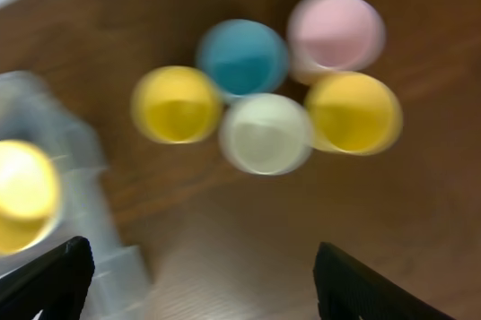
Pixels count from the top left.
An arm moving in from the image's right side grabs the first object it reaches horizontally. Which is it, the pink cup near x=336, y=31 or the blue cup near x=242, y=51?
A) the blue cup
B) the pink cup
Answer: B
To set a block down between the pink cup near x=336, y=31 and the blue cup near x=242, y=51 in the image, which side of the pink cup near x=336, y=31 should it go on, right or left?
A) right
B) left
Answer: B
Calling sorted(objects, key=lambda o: o.y) on pixel coordinates with y pointing down, which is last, the blue cup near x=242, y=51 or the yellow cup near x=177, y=106?
A) the blue cup
B) the yellow cup
Answer: B
